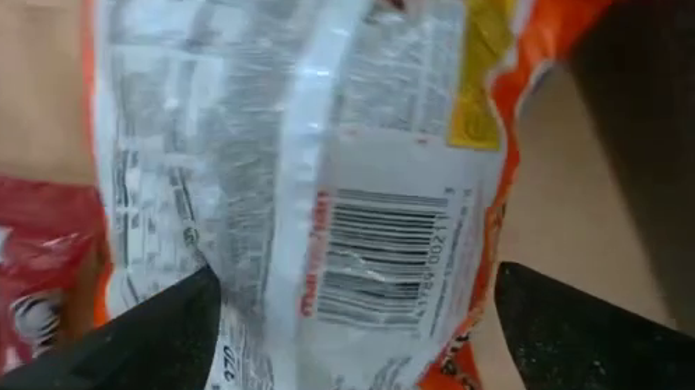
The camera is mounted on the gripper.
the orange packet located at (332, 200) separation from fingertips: 3 centimeters
